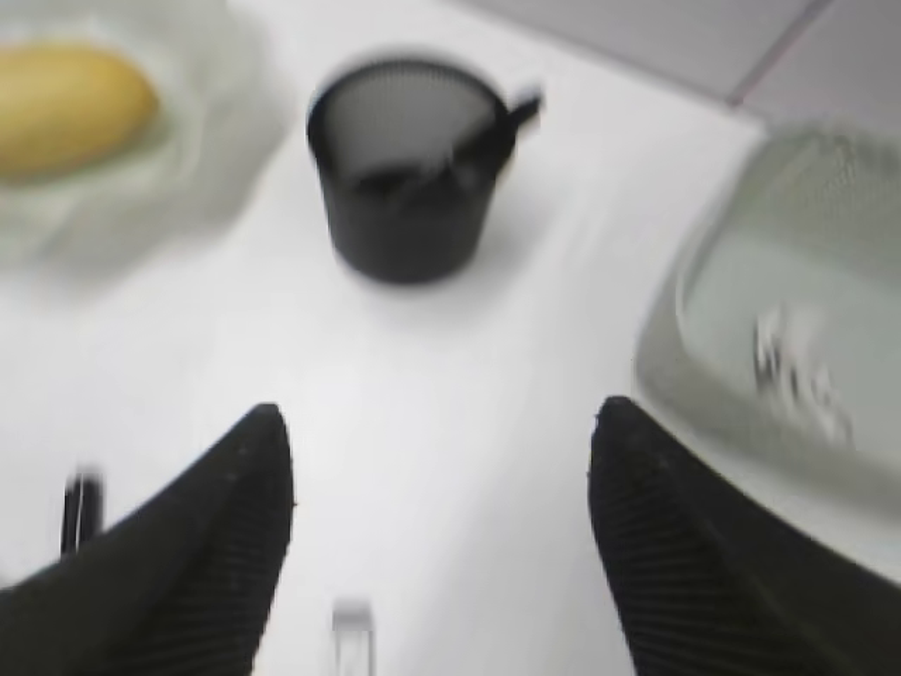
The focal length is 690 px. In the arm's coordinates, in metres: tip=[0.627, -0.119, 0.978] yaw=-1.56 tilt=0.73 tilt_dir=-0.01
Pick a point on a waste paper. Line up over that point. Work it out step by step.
Waste paper: at (797, 373)
Going straight down, the gripper lands at: (429, 498)
Offset right in the picture ≈ 0.176 m
Offset up in the picture ≈ 0.056 m
Picture right, in the arm's axes = (cos(yaw), sin(yaw)) = (cos(-1.56), sin(-1.56)) = (0.011, -1.000)
Picture up, in the arm's axes = (-sin(yaw), cos(yaw)) = (1.000, 0.011)
Move = offset right × picture right + offset up × picture up = 0.176 × (0.011, -1.000) + 0.056 × (1.000, 0.011) = (0.058, -0.175) m
Goal = tip + move = (0.627, -0.119) + (0.058, -0.175) = (0.685, -0.294) m
Length of the move = √(0.058² + (-0.175)²) = 0.184 m
Already lined up (within 0.02 m)? 0.184 ≥ 0.02, so no
